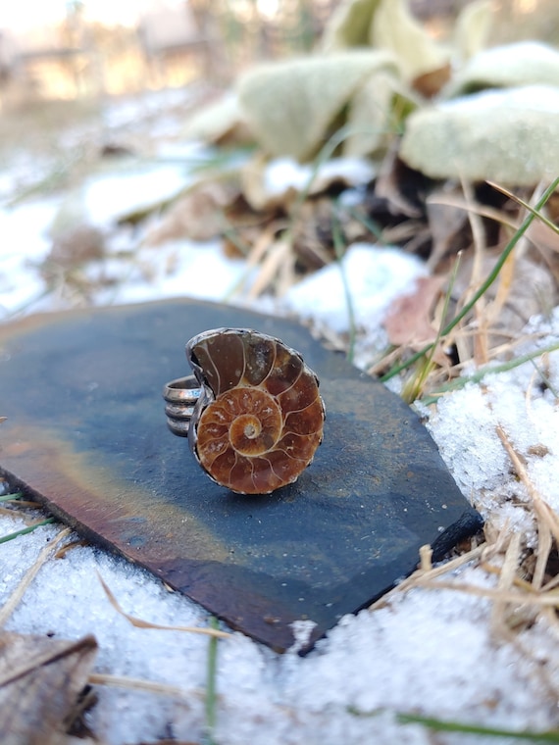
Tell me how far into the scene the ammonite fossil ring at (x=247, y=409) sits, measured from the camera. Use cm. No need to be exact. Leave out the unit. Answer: 14
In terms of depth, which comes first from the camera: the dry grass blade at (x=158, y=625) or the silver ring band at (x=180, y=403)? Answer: dry grass blade
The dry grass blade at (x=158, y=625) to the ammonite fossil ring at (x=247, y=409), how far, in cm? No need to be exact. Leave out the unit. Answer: 4
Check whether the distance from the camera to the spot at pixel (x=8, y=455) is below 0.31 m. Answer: yes
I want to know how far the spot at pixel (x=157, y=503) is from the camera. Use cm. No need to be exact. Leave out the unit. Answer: 14
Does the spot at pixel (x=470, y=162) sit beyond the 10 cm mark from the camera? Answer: yes
